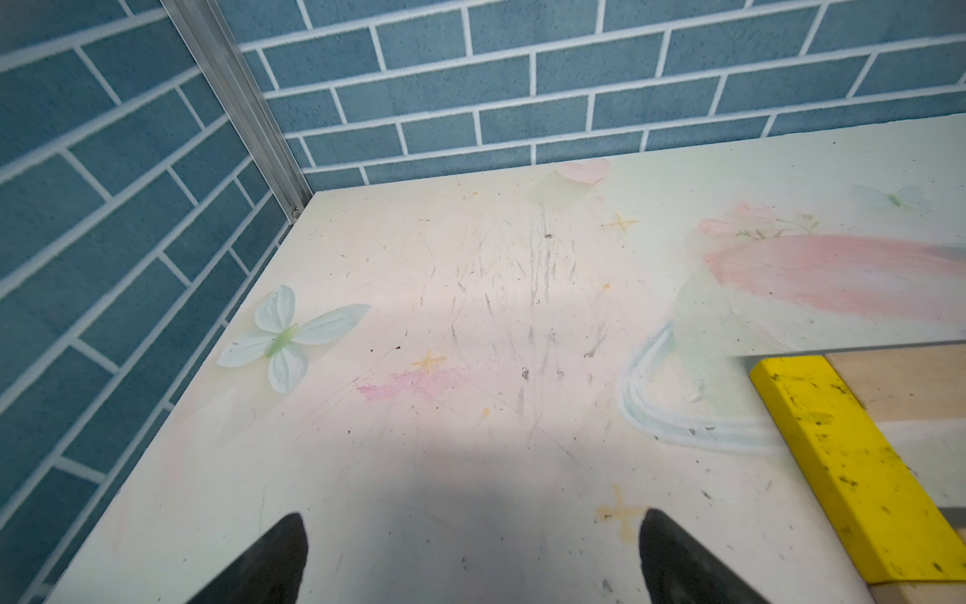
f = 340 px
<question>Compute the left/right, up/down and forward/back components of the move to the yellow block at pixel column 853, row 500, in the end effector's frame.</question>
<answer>Right: 15.5cm; down: 3.3cm; forward: 3.0cm</answer>
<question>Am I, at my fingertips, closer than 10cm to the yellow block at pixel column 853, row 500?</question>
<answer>Nope</answer>
